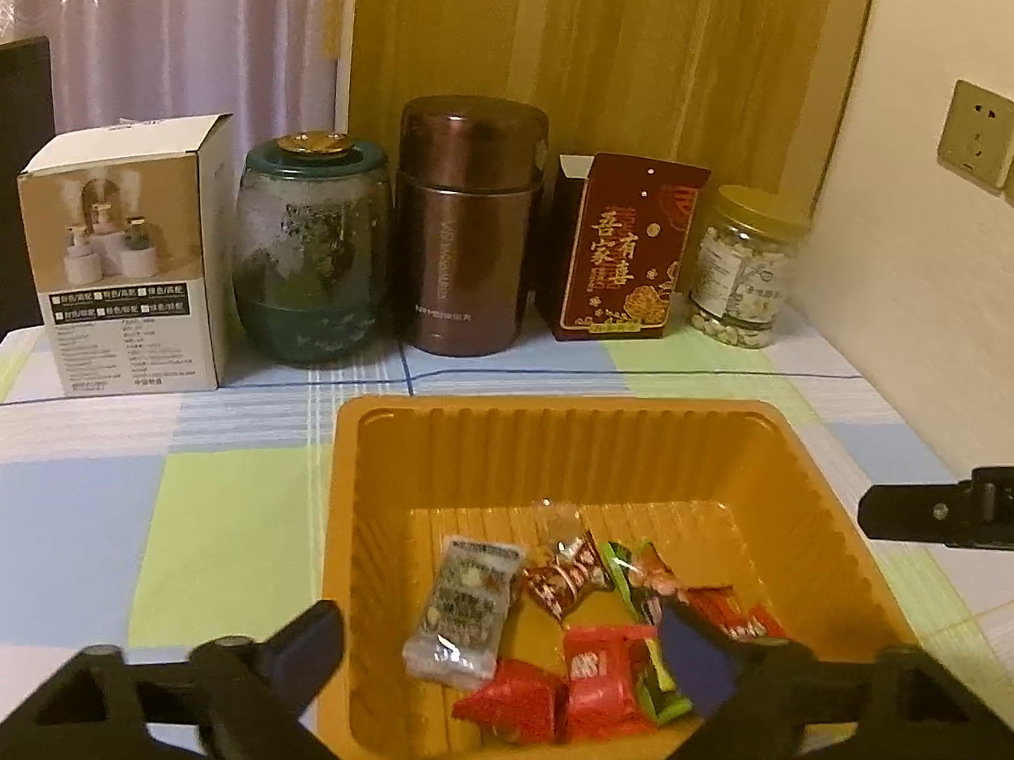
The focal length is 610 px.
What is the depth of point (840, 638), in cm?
27.7
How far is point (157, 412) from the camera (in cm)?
38.4
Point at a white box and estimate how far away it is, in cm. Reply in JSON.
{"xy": [129, 258], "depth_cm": 32.5}
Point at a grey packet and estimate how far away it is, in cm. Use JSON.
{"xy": [465, 608], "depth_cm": 28.2}
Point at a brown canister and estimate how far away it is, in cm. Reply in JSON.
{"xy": [471, 225], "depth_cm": 41.6}
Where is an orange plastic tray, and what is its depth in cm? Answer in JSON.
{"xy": [797, 469], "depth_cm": 33.0}
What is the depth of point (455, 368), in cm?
47.0
